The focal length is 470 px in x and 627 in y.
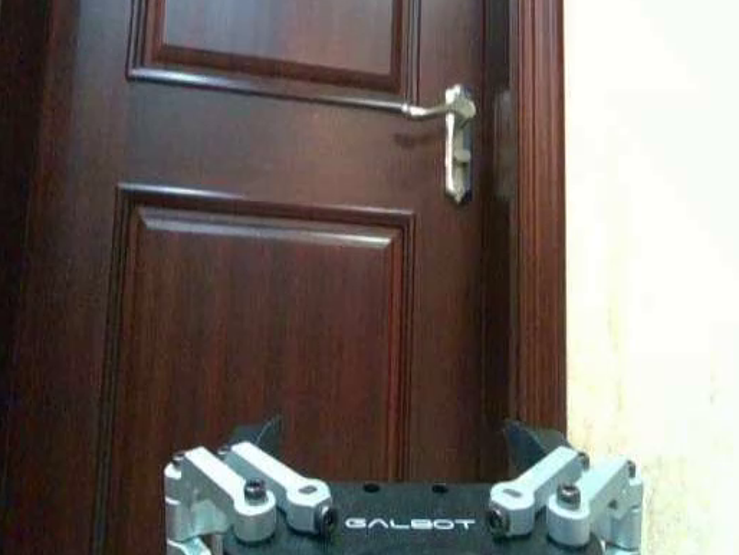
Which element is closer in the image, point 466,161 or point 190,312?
point 190,312

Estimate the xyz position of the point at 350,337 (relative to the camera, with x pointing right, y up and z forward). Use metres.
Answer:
(-0.029, -0.068, 0.714)

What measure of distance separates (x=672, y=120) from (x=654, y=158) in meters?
0.058

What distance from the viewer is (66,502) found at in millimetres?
638

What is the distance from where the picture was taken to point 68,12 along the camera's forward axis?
69.7 cm

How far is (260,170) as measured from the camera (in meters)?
0.718

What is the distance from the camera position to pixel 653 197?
69.4cm

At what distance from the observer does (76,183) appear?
677 millimetres

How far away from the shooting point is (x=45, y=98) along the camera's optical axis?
681mm

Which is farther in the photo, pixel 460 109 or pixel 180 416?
pixel 460 109

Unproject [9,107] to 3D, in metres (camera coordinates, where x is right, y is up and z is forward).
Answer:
(-0.473, 0.168, 0.613)

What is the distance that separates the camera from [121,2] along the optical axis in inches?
27.98

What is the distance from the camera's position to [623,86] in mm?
705

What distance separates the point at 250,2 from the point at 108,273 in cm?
38.0

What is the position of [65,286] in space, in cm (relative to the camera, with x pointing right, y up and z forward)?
(-43.1, -1.0, 66.2)

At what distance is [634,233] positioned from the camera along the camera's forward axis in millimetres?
684

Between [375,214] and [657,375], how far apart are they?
44.8 cm

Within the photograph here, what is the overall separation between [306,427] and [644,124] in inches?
24.16

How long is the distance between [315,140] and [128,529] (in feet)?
1.639

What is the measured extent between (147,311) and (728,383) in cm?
85.2

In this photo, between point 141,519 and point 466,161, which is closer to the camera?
point 141,519
